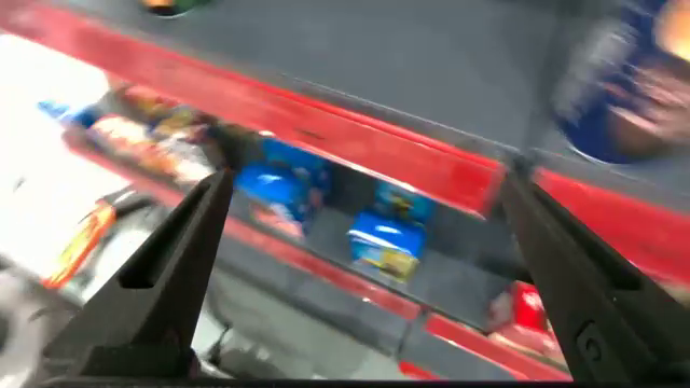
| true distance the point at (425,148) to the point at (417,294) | 37 cm. |
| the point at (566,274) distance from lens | 9 cm. |
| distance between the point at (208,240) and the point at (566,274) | 10 cm. |
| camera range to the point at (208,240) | 10 cm. |
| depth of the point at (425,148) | 22 cm. |
